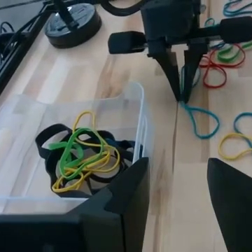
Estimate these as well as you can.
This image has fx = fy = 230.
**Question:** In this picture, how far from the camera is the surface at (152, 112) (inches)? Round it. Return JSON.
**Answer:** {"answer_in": 13}

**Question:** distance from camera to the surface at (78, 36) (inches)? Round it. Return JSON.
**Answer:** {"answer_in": 19}

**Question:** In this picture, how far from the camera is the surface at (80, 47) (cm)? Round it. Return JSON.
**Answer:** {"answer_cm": 50}

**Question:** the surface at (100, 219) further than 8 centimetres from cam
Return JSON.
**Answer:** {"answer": false}

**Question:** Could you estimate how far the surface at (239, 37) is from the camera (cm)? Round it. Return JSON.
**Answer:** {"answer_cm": 25}

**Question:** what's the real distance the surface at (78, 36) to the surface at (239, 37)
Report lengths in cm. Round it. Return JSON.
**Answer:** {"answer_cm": 34}

